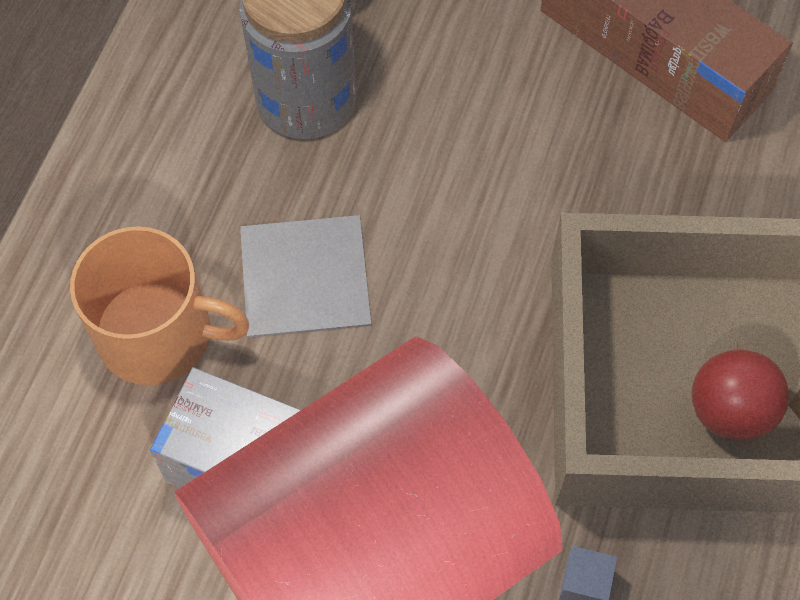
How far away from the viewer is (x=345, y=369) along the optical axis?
104.7cm

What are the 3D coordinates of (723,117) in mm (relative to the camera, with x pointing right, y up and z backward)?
(259, 146, -1106)

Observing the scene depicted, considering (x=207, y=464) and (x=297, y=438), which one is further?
(x=207, y=464)

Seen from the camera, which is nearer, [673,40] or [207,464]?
[207,464]

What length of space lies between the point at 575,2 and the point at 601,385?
32.5 centimetres

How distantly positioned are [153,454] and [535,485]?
0.53 meters

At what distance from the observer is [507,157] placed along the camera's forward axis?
1.12 m

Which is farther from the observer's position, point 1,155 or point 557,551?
point 1,155

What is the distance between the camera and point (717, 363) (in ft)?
3.22

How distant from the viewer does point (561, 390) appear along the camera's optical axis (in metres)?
0.98

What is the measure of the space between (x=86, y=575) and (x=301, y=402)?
0.20m

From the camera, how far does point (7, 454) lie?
1.02m

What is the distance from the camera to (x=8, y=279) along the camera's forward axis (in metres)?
1.08

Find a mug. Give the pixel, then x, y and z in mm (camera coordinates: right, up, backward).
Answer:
[142,299], at (-199, 0, -1068)

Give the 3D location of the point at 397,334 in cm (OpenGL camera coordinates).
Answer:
(-0.2, -2.6, -105.9)

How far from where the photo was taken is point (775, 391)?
38.15 inches

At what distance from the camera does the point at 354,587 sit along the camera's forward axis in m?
0.45

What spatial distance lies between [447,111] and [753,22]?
0.830 ft
